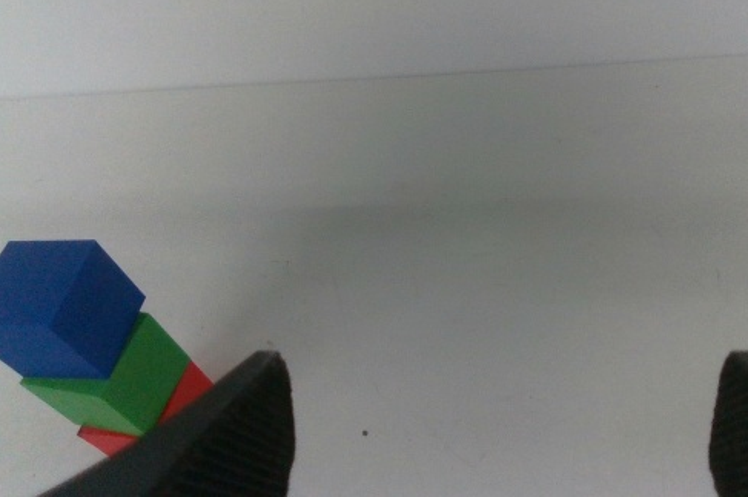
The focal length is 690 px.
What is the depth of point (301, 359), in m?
0.47
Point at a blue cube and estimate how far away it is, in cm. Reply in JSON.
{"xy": [57, 298], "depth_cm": 32.2}
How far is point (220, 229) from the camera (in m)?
0.55
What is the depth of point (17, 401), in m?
0.47
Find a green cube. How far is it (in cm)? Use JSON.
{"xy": [115, 404], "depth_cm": 35.5}
